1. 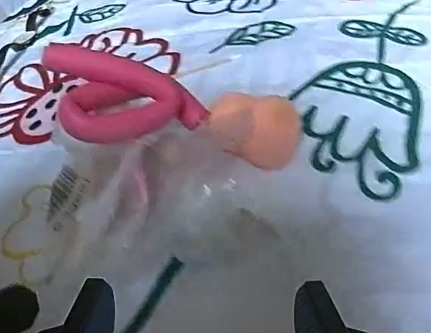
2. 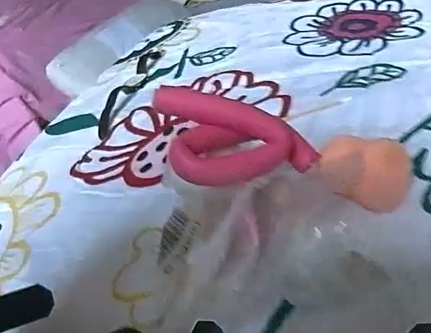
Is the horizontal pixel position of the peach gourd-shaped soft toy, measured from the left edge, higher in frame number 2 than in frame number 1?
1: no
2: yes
2

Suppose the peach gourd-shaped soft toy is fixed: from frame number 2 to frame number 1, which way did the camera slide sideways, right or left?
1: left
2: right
2

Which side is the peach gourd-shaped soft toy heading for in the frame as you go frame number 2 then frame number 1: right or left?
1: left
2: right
1

